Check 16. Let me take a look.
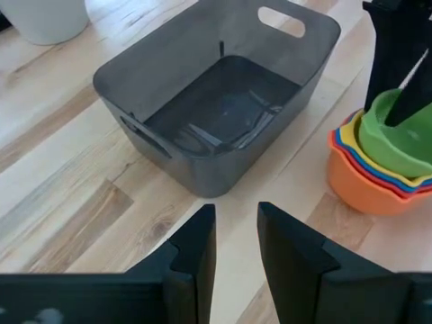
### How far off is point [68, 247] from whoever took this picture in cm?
23.6 cm from the camera.

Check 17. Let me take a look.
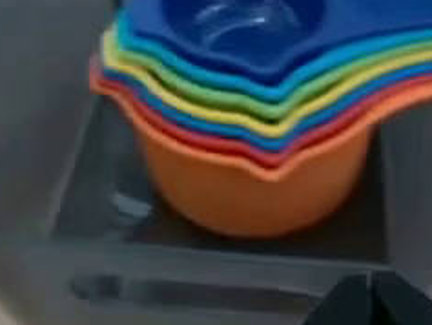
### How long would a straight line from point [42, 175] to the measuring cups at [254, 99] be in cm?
Best guess: 10.3 cm.

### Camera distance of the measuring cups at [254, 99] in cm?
It's about 17.9 cm away.

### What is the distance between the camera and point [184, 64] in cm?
Around 18.4 cm.

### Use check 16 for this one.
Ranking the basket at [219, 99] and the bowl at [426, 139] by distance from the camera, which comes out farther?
The farther one is the basket.

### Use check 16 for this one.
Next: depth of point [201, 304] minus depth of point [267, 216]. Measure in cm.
Around -2.8 cm, I think.

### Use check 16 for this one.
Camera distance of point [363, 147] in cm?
Close to 21.8 cm.

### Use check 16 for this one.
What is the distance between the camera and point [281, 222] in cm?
It's 8.6 cm away.

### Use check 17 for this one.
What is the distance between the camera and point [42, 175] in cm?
Estimated at 24.2 cm.

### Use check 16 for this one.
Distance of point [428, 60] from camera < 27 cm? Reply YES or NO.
YES.

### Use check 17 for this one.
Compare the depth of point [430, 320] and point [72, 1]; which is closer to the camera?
Pretty sure it's point [430, 320].

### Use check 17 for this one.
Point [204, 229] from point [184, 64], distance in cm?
That's roughly 7.0 cm.

